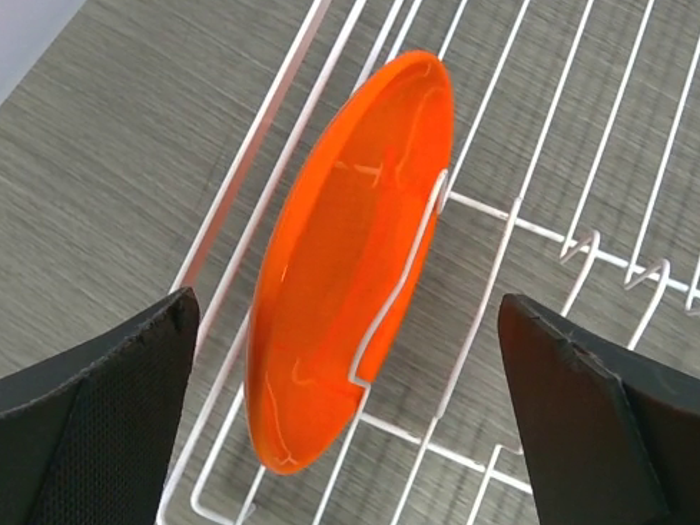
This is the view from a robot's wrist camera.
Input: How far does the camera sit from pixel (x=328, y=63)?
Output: About 11.4 in from the camera.
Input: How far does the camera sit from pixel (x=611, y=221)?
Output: About 11.0 in from the camera.
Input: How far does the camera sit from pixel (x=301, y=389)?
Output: About 7.3 in from the camera.
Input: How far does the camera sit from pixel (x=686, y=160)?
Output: About 11.2 in from the camera.
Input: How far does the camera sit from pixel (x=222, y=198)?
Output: About 11.1 in from the camera.
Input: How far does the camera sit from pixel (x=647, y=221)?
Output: About 11.0 in from the camera.
